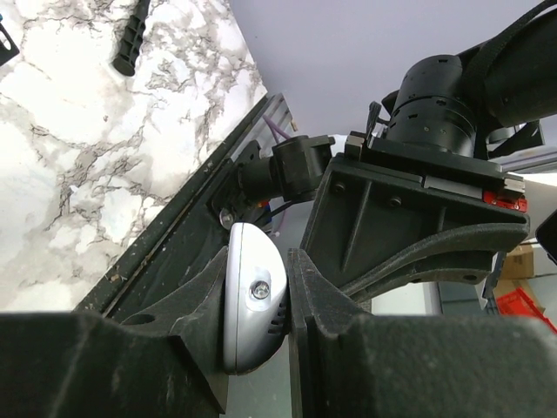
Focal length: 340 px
Checking: how far is the spot at <111, 76> from the spot at <274, 389> (cm)?
44.8 cm
please estimate depth for the spot at <209, 128>
In cm, please.
48.8 cm
Measure the straight-line distance from the spot at <279, 97> to the spot at <212, 184>. In cm, please.
34.4 cm
Give an estimate of the distance between the spot at <380, 283> and the spot at <221, 117>. In cm, please.
41.4 cm
What's the camera depth reading for the spot at <111, 76> (cm)?
34.7 cm
